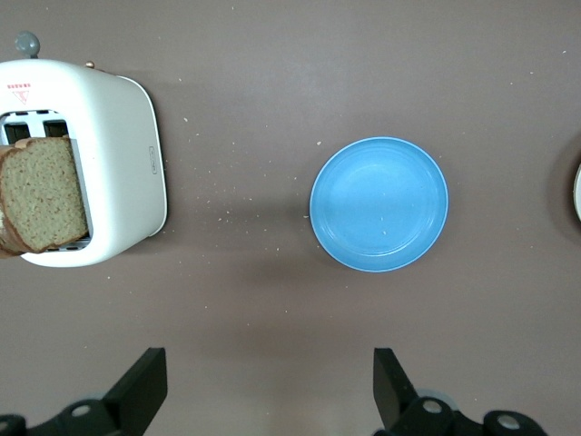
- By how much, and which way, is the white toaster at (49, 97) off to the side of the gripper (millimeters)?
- Left: 235 mm.
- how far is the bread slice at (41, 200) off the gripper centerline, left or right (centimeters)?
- Left: 23 cm.
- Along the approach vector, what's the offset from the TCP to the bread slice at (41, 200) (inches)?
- 7 in.
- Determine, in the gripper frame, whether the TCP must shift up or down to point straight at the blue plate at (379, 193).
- Up.
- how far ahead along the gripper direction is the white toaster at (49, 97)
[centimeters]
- 20 cm.
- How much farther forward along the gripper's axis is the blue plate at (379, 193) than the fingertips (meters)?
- 0.36 m.
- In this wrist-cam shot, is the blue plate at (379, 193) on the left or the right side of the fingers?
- Right.
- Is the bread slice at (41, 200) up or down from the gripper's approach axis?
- Up.
